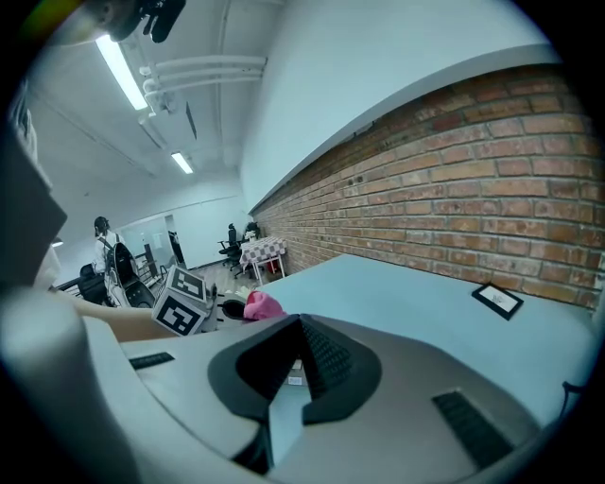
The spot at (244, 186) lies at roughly 3.7 m from the camera.
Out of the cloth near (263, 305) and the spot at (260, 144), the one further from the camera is the spot at (260, 144).
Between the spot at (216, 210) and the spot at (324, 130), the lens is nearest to the spot at (324, 130).
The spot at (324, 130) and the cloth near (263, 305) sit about 0.8 m from each other.
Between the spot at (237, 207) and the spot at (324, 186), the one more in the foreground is the spot at (324, 186).
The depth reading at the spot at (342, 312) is 0.4 m.
